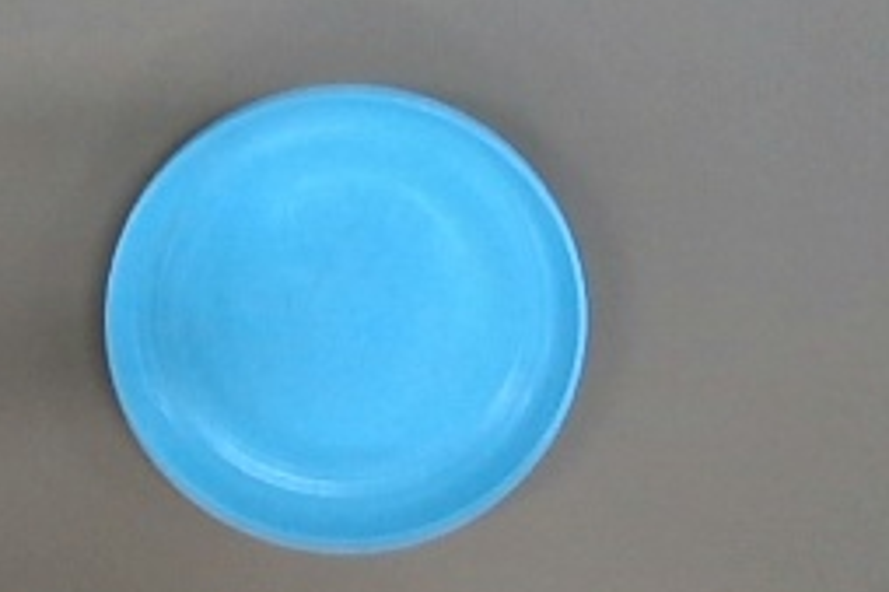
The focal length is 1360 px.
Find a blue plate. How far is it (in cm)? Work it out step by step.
Location: (348, 285)
Edge pixels: (106, 320), (586, 320)
Span in the image = 586 - 106 = 480 px
Actual span ≈ 19.7 cm
Depth = focal length · actual span / span in the image = 1360 · 19.7 / 480 = 55.8 cm
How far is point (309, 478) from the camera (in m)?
0.589
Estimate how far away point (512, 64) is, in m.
0.557
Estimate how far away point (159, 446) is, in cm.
57.1
